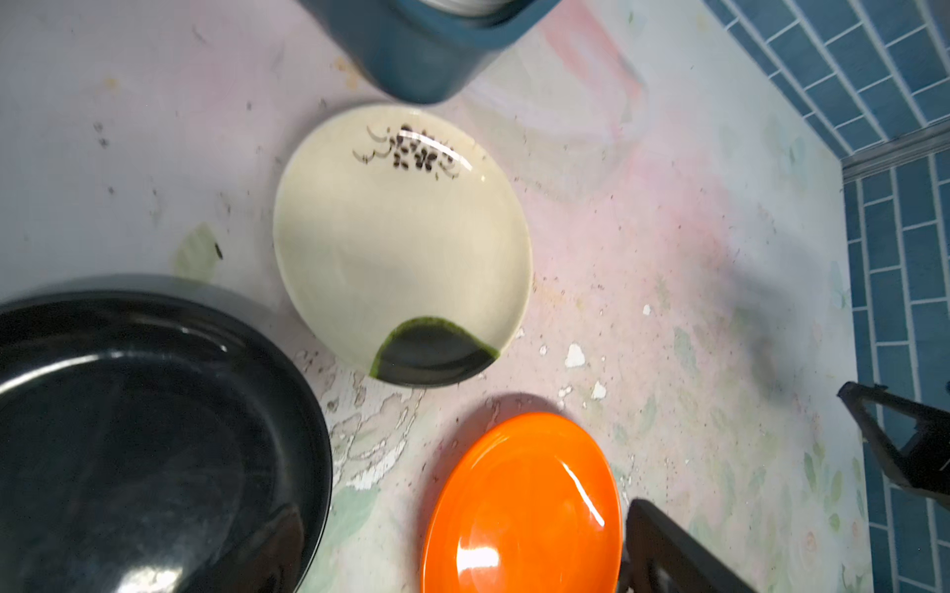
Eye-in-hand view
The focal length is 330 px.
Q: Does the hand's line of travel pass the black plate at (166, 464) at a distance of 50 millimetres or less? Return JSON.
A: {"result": false}
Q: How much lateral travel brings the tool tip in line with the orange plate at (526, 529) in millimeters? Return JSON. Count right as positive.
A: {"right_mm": 44}
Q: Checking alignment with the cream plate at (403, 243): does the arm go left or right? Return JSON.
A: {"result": "left"}
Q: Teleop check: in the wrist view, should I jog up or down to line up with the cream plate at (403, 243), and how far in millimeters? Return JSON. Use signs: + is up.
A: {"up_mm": 38}
